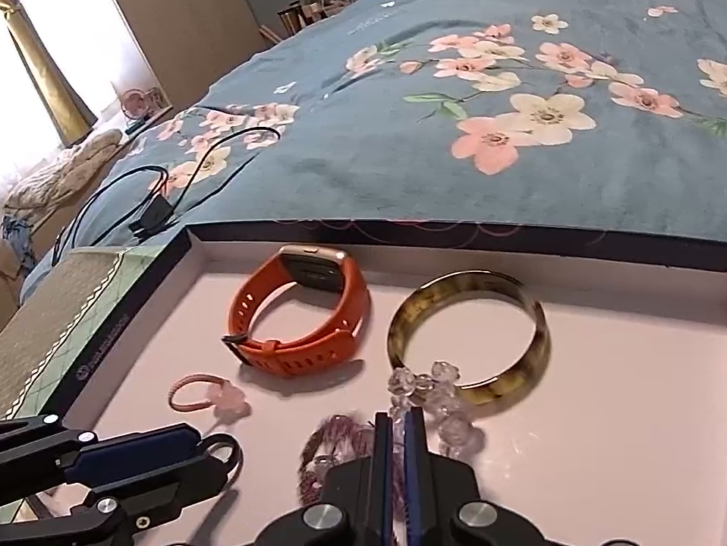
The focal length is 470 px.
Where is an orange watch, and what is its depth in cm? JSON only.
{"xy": [316, 267], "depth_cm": 21.3}
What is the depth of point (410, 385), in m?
0.156
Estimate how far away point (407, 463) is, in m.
0.097
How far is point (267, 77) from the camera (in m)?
1.005
